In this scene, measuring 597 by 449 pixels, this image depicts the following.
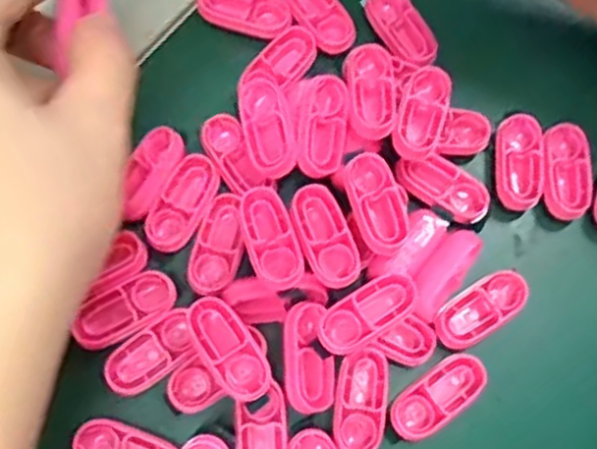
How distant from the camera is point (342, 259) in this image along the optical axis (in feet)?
0.766

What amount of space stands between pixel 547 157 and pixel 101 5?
0.516 ft

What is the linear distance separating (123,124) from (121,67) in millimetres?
19

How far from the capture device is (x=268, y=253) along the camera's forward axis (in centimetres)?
22.9

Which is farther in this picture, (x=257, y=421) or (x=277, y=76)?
(x=277, y=76)

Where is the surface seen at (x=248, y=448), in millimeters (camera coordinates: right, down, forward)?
(-15, 69, 225)

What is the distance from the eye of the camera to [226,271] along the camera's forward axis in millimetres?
241

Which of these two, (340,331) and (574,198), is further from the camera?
(574,198)

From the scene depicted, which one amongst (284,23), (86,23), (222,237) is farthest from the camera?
(284,23)

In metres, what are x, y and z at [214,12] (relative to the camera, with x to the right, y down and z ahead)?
(-0.030, -0.077, 0.271)

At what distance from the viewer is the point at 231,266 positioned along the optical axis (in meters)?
0.241

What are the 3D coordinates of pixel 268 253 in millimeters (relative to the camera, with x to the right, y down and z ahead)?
(-9, 9, 229)

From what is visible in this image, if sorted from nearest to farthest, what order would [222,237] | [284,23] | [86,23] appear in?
[86,23] → [222,237] → [284,23]

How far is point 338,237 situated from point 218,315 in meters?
0.045

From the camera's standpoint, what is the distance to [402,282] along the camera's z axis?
23.1 centimetres

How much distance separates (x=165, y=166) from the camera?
0.816ft

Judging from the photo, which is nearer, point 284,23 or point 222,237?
point 222,237

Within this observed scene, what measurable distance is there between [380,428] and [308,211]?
7.2cm

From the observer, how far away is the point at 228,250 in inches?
9.55

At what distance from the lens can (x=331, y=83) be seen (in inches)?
9.84

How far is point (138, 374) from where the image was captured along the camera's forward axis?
9.07 inches

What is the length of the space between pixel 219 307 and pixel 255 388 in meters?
0.027

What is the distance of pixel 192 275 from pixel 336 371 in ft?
0.182
